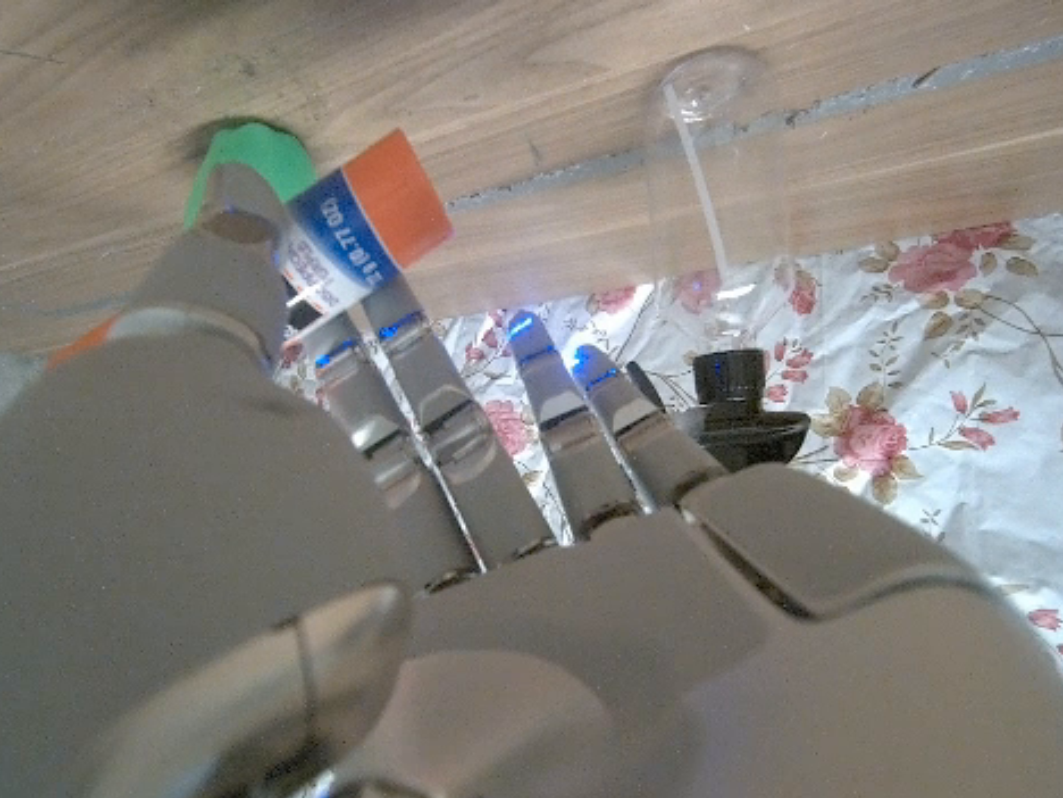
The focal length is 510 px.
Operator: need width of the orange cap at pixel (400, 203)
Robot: approx. 17 mm
